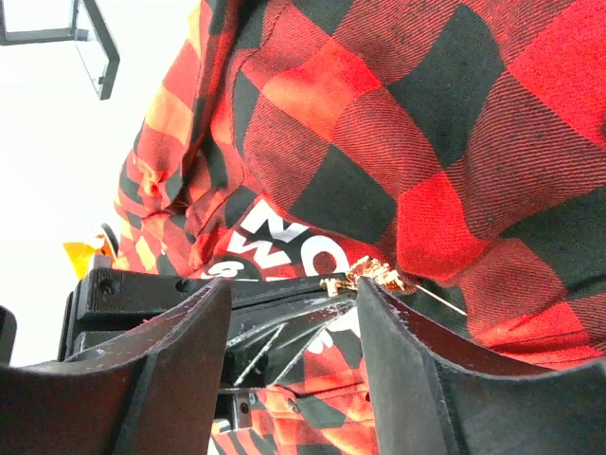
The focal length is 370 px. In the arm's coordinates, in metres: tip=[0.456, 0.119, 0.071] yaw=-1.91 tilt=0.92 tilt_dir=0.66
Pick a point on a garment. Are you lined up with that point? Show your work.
Garment: at (421, 136)
Spot straight below the gripper: (369, 245)
Offset right in the picture ≈ 0.030 m
Offset up in the picture ≈ 0.057 m
Picture right, in the arm's axes = (cos(yaw), sin(yaw)) = (cos(-1.91), sin(-1.91)) = (-0.333, -0.943)
Picture up, in the arm's axes = (-sin(yaw), cos(yaw)) = (0.943, -0.333)
Move = offset right × picture right + offset up × picture up = 0.030 × (-0.333, -0.943) + 0.057 × (0.943, -0.333) = (0.044, -0.047) m
Goal = tip + move = (0.456, 0.119) + (0.044, -0.047) = (0.500, 0.072) m
Length of the move = √(0.044² + (-0.047)²) = 0.064 m
Lined up (within 0.02 m)? 0.064 ≥ 0.02, so no
